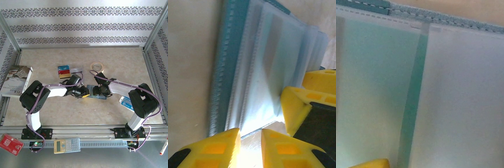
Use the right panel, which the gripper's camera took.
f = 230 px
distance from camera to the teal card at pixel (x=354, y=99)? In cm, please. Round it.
10

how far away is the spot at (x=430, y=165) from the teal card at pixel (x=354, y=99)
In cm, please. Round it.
4

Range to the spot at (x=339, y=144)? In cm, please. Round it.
10

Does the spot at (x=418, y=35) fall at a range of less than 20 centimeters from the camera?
yes

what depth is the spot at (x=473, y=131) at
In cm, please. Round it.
8

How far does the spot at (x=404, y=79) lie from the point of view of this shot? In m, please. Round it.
0.09

